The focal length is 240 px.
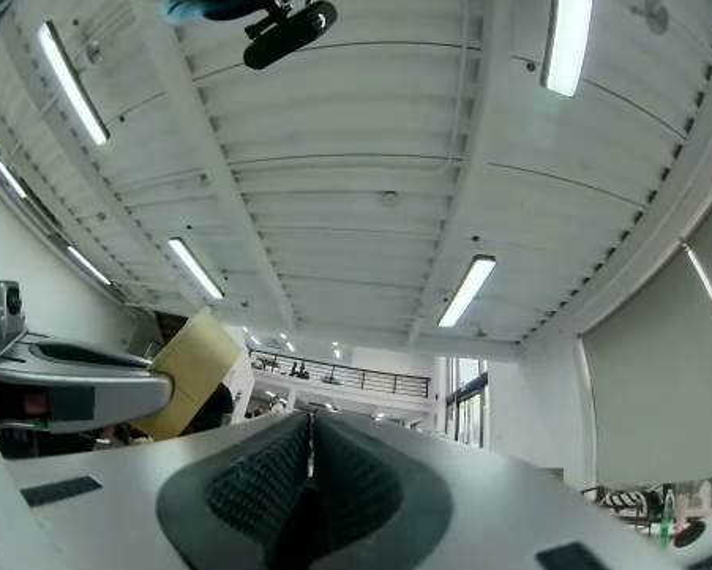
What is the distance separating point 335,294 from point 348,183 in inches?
82.47

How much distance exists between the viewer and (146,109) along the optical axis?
167.7cm

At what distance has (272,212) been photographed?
2.80 meters

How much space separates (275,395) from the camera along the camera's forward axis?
4.69 meters

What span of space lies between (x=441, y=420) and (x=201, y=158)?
6.26m

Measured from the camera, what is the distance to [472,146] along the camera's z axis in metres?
1.82

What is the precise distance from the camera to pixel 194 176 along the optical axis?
8.008 feet

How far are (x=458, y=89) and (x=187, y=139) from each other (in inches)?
109.23

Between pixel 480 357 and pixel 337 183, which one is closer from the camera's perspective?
pixel 337 183

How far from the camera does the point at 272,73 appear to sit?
1527mm

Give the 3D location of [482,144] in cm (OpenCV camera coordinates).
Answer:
(109.4, -115.8, 177.5)

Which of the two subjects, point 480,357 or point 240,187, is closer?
point 240,187

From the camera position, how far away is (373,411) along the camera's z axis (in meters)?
5.10

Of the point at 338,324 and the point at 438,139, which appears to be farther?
the point at 338,324

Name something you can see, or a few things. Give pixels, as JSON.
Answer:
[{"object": "container", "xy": [196, 368]}]

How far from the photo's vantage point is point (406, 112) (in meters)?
1.73

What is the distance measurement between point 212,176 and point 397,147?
7.028 feet

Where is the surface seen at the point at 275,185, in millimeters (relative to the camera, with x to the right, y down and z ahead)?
(-885, -1150, 2477)
